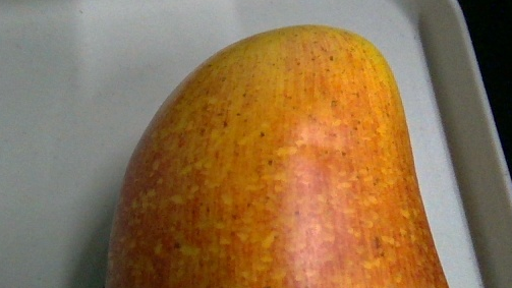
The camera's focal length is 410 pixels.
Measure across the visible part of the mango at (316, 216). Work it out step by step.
True span ≈ 4.9 cm
Opposite edges: (116, 216), (425, 216)
Span in pixels = 425 − 116 = 309 px
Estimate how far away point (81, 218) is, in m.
0.117
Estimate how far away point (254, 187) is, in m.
0.056
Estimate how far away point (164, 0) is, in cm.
13.4
